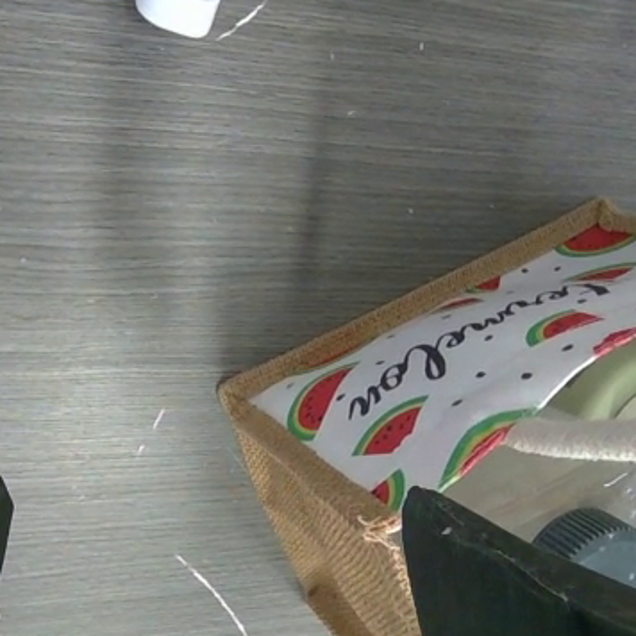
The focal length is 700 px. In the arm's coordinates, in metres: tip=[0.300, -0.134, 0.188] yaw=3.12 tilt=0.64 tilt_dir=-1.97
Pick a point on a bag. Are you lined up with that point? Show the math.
Bag: pixel (395, 376)
Going straight down, the gripper lands at: (103, 340)
Offset right in the image ≈ 0.101 m
Offset up in the image ≈ -0.003 m
Image right, in the arm's axes = (cos(yaw), sin(yaw)) = (cos(3.12), sin(3.12)) = (-1.000, 0.022)
Image up, in the arm's axes = (-sin(yaw), cos(yaw)) = (-0.022, -1.000)
Move = offset right × image right + offset up × image up = 0.101 × (-1.000, 0.022) + (-0.003) × (-0.022, -1.000) = (-0.101, 0.005) m
New position = tip + move = (0.300, -0.134) + (-0.101, 0.005) = (0.199, -0.129) m
Length of the move = √((-0.101)² + 0.005²) = 0.101 m
Lined up (within 0.02 m)? 0.101 ≥ 0.02, so no
